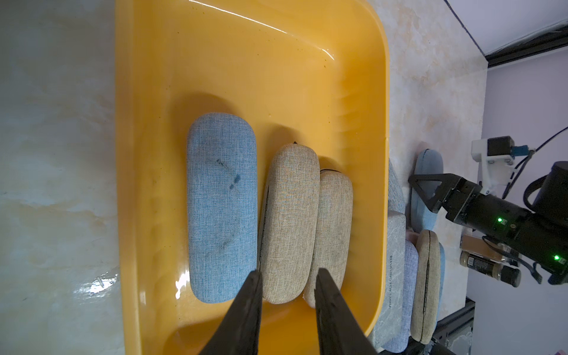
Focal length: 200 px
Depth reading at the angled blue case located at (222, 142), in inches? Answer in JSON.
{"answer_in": 6.5}

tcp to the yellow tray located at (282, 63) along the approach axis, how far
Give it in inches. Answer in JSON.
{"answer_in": 7.7}

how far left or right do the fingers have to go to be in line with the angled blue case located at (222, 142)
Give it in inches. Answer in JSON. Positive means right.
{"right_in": -2.1}

